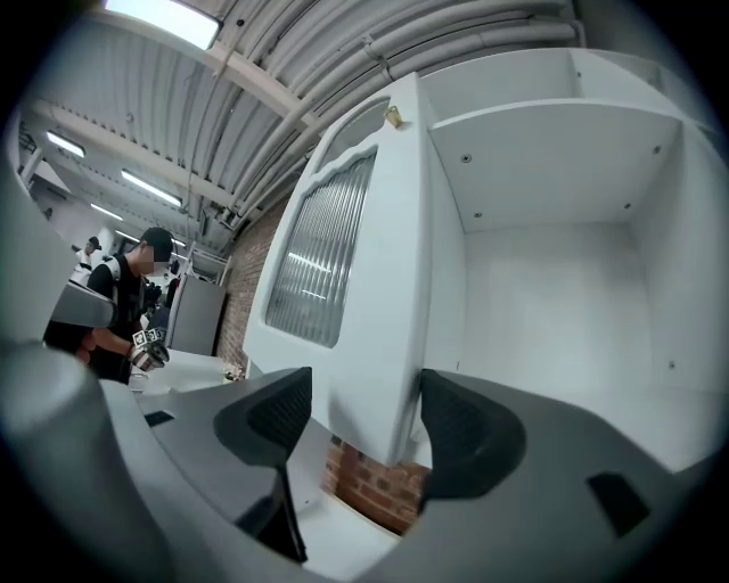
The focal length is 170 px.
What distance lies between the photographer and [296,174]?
1339 mm

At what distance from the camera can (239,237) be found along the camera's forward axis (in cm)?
258.0

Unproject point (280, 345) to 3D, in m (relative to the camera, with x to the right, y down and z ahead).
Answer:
(-0.094, 0.066, 0.175)

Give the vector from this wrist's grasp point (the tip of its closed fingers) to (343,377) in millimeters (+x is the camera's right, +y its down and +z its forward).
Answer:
(-8, 10, 4)

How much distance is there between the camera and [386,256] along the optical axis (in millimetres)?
117

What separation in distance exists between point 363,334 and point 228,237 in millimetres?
3920

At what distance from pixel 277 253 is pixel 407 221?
0.770 feet

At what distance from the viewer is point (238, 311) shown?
133.0 centimetres

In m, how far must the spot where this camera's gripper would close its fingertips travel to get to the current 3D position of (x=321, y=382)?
0.037

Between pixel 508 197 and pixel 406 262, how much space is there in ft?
0.870

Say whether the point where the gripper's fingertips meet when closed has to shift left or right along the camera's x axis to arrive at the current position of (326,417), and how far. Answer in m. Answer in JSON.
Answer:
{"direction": "left", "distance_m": 0.022}

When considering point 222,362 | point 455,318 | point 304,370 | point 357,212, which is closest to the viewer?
point 304,370

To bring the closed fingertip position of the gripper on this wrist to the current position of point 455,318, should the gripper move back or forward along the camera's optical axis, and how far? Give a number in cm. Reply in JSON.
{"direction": "forward", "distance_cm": 4.6}

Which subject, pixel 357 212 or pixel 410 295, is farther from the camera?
pixel 357 212

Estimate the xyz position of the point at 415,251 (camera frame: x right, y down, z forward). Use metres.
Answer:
(0.031, -0.022, 0.104)

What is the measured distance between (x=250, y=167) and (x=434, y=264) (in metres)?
1.865

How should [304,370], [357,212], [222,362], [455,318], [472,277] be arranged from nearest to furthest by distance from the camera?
1. [304,370]
2. [455,318]
3. [357,212]
4. [472,277]
5. [222,362]

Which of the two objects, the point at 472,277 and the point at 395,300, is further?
the point at 472,277

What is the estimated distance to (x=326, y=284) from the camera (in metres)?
0.174

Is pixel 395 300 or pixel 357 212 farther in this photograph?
pixel 357 212

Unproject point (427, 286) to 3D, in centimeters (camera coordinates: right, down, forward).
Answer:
(3.9, 0.0, 10.3)

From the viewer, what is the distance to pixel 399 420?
78 millimetres

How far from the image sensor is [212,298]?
1.584m

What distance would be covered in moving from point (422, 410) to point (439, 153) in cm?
27.8

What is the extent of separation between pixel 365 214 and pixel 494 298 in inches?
10.75

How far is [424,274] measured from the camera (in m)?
0.102

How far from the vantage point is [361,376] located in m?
0.101
